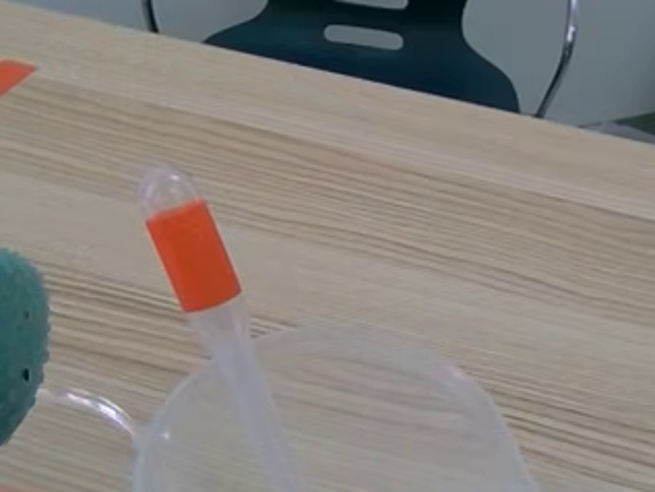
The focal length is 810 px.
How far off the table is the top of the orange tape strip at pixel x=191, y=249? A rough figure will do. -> Measured up from the table, the highest point of the orange tape strip at pixel x=191, y=249 is at 13 centimeters.
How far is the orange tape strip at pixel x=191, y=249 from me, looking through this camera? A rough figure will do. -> The scene depth at the orange tape strip at pixel x=191, y=249 is 16 centimeters.
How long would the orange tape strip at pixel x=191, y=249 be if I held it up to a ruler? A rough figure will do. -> Taking its longest dimension, the orange tape strip at pixel x=191, y=249 measures about 2 centimeters.
